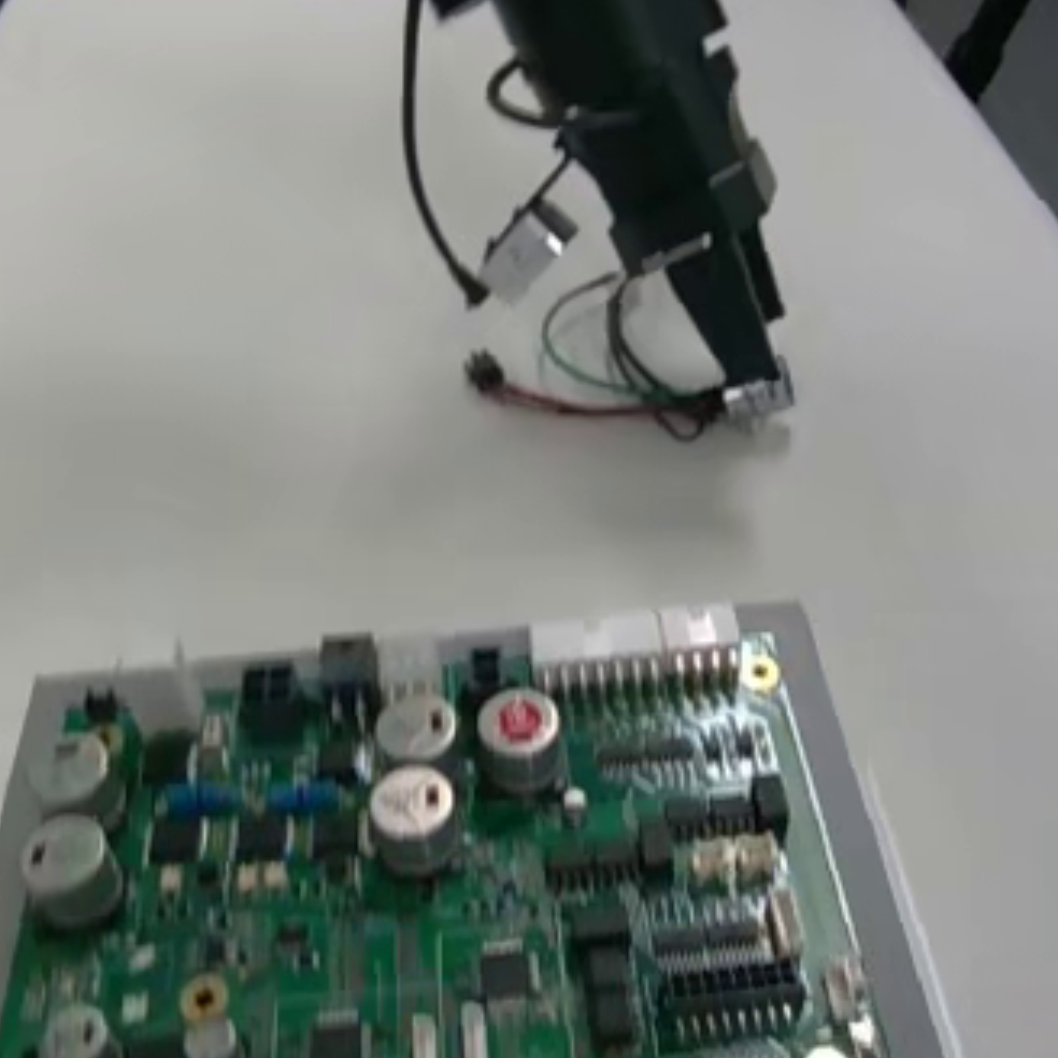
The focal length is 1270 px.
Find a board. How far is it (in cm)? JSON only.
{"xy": [643, 982], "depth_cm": 25.1}
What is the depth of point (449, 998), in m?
0.251
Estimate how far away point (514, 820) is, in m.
0.279
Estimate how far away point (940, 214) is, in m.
0.744
